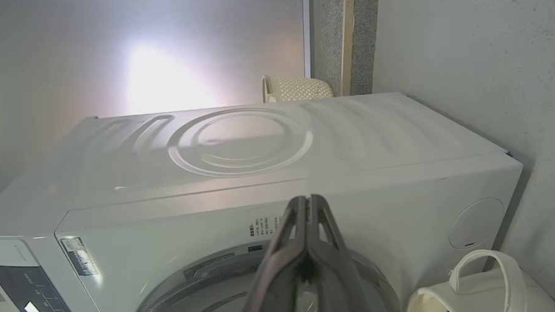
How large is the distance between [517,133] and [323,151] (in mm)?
357

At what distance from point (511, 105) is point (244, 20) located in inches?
39.42

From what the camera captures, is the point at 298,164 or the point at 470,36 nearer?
the point at 298,164

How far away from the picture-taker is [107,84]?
1226 mm

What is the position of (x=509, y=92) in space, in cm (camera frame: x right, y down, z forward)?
(42.7, -11.8, 52.2)

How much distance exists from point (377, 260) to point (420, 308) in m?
0.156

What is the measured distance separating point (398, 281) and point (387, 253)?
0.277 feet

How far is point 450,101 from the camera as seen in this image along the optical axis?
0.683 m

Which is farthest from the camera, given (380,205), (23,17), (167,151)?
(23,17)

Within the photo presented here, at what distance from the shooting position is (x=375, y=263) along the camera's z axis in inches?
19.98

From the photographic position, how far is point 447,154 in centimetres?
51.1

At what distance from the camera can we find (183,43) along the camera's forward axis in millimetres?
1217

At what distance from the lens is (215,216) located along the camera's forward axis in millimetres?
422

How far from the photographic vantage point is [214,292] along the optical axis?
0.425 m

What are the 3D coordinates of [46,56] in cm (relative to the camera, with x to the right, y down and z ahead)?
(-82.4, -35.6, 114.8)

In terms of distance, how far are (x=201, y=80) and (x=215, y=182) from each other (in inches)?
36.30

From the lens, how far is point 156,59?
1223 mm

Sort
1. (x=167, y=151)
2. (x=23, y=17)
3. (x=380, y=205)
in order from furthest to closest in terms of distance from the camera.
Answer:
(x=23, y=17) → (x=167, y=151) → (x=380, y=205)

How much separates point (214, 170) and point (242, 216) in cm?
9.9

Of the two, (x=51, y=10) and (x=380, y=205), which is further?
(x=51, y=10)

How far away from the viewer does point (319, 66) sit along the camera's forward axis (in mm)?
1254

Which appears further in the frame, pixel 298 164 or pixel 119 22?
pixel 119 22

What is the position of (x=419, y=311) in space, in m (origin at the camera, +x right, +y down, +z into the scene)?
(0.272, 0.300, 0.558)
